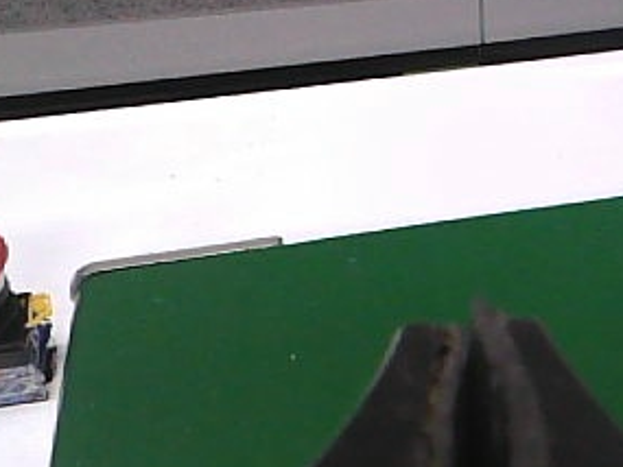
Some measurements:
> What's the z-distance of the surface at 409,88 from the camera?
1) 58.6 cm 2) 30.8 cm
1) 58.6 cm
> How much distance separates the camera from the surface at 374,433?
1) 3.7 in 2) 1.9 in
1) 3.7 in
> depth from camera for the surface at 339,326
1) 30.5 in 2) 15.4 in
2) 15.4 in
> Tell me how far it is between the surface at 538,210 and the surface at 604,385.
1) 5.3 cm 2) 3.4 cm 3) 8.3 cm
3) 8.3 cm
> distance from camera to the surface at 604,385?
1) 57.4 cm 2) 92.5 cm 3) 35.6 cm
3) 35.6 cm
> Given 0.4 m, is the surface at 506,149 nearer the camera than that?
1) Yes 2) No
2) No
